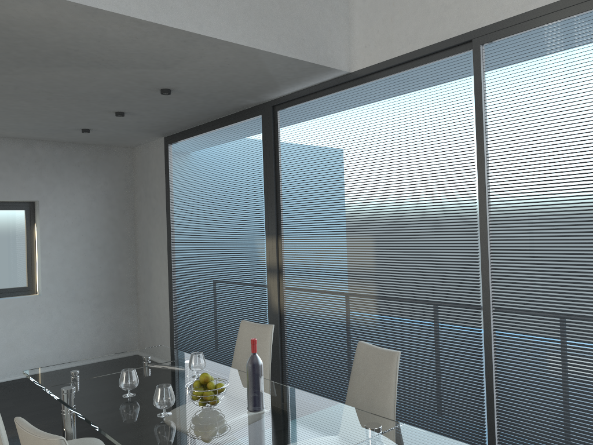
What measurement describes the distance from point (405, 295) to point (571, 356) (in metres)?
1.07

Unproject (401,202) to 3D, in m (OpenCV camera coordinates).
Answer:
(0.70, -0.13, 3.44)

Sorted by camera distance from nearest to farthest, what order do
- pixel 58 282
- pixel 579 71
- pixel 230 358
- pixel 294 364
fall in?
pixel 579 71
pixel 294 364
pixel 230 358
pixel 58 282

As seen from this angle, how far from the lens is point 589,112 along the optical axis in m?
2.56

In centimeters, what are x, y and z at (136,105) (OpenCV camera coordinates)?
(-141, -103, 453)

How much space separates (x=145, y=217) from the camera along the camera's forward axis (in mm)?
6470

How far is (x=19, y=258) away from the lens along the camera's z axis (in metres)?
6.01

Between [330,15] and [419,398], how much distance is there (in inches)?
106

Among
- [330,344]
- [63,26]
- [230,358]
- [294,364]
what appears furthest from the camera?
[230,358]

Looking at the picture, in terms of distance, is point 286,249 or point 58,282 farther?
point 58,282

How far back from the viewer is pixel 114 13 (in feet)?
8.65

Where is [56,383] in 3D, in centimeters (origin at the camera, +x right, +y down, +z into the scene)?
(-136, 91, 291)

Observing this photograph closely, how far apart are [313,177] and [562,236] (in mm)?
1981

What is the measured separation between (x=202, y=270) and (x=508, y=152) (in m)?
3.47

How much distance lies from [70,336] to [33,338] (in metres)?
0.41

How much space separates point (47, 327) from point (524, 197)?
17.7ft

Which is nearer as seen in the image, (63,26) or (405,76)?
(63,26)

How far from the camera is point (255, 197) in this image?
4.71 meters

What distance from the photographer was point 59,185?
6121 millimetres

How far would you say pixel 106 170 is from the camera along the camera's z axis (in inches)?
256

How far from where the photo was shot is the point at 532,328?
9.16ft

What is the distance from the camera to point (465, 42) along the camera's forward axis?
10.1 feet

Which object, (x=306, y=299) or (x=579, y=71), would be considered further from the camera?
(x=306, y=299)
